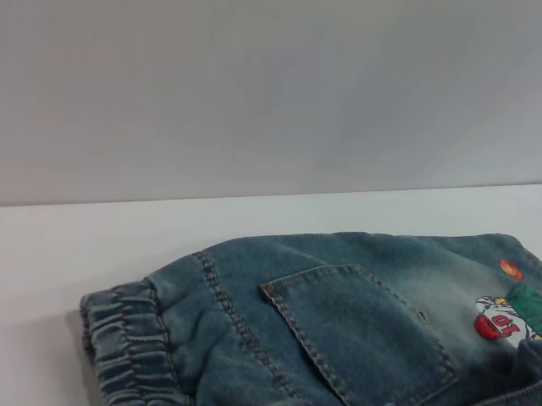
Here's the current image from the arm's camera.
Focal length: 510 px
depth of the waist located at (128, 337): 33.9 cm
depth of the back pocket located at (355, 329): 43.5 cm
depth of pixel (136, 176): 46.1 cm
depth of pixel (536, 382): 41.9 cm
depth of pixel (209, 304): 39.2 cm
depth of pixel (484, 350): 47.6 cm
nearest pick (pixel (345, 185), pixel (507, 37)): pixel (507, 37)
